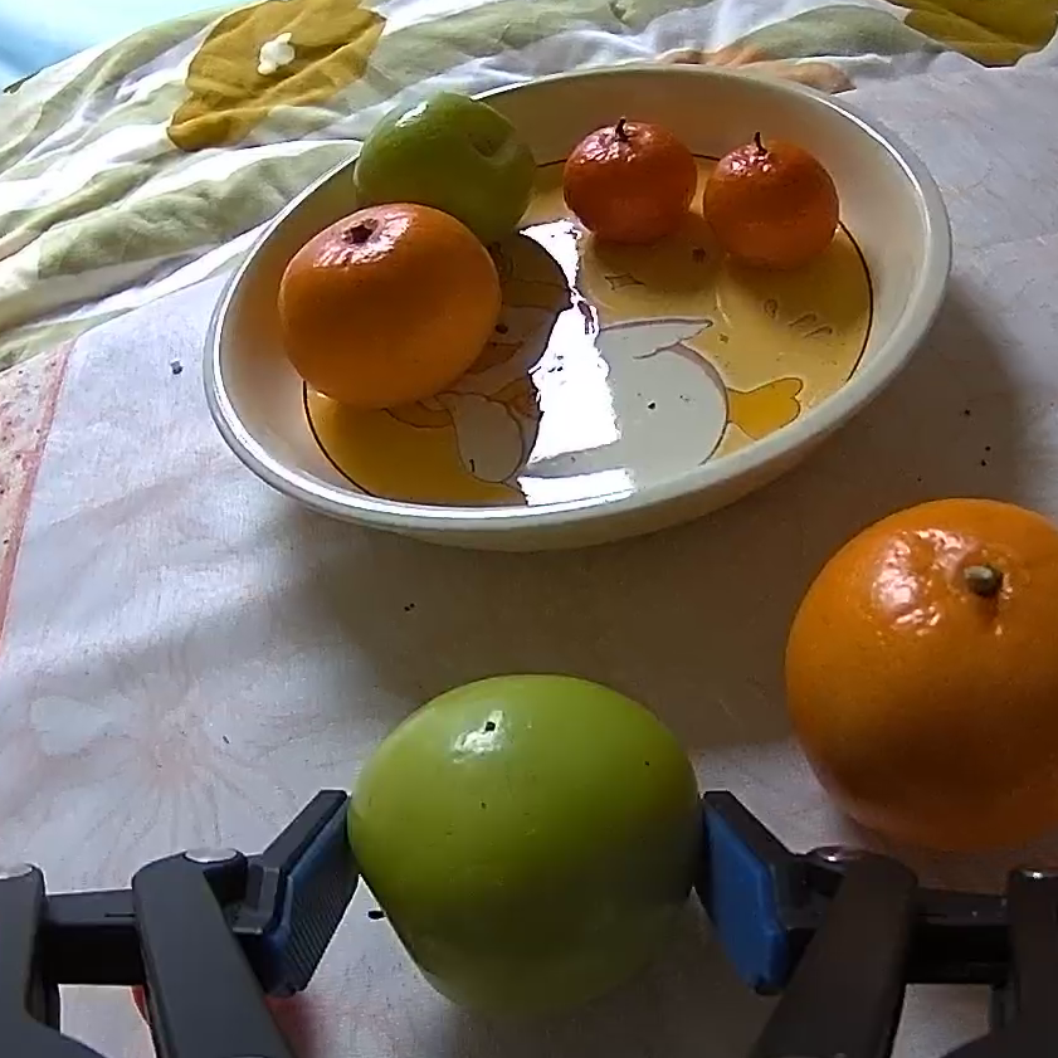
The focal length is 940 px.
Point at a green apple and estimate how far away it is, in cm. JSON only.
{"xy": [522, 837], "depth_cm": 11.4}
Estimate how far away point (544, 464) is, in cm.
22.8
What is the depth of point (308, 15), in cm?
82.3
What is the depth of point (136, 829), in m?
0.204
